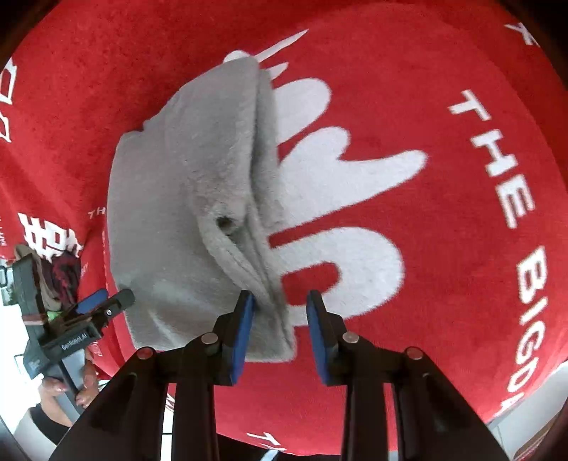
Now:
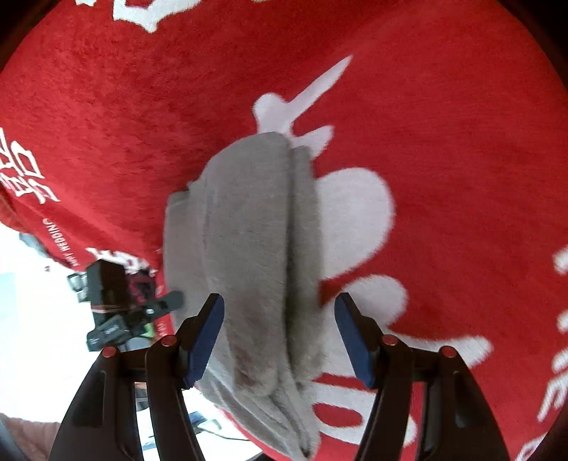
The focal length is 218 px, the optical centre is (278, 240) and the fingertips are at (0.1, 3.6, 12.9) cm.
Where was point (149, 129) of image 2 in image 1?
[142, 50]
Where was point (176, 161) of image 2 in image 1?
[146, 93]
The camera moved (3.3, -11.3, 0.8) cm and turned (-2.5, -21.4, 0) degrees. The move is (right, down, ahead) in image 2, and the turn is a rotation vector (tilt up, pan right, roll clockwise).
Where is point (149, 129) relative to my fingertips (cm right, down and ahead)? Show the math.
Match in image 1: (142, 50)
Lens distortion: too large to triangulate
Depth ≈ 17.1 cm
Right of the camera ≈ -13.0 cm
Down from the camera ≈ -11.3 cm
Offset = (right, down, depth) - fingertips = (-13.0, -11.3, 17.1) - (0.1, 3.6, 12.9) = (-13.1, -14.9, 4.2) cm
Between the fingers? no
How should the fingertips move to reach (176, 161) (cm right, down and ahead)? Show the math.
Match in image 1: (146, 93)
Lens distortion: too large to triangulate
Depth ≈ 24.0 cm
Right of the camera ≈ -12.8 cm
Down from the camera ≈ -10.0 cm
Offset = (right, down, depth) - fingertips = (-12.8, -10.0, 24.0) - (0.1, 3.6, 12.9) = (-12.9, -13.6, 11.1) cm
Between the fingers? no
